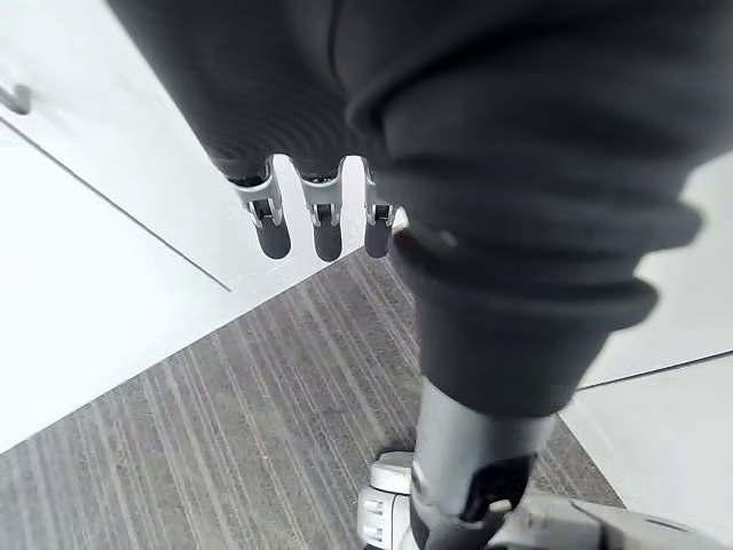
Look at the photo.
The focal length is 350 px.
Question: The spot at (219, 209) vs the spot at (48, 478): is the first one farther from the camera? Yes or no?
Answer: No

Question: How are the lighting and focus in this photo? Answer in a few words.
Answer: Bright, overexposed whites; blurry foreground

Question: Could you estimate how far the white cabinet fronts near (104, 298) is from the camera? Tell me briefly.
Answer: Close to 18 inches.

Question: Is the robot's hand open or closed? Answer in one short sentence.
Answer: The hand looks open, with its fingers extended and nothing held in it.

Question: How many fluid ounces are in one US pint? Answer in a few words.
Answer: 16 US fluid ounces

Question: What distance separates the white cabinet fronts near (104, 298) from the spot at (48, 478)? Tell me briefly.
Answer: Around 17 inches, point to point.

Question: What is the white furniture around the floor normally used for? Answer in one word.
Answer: Storage

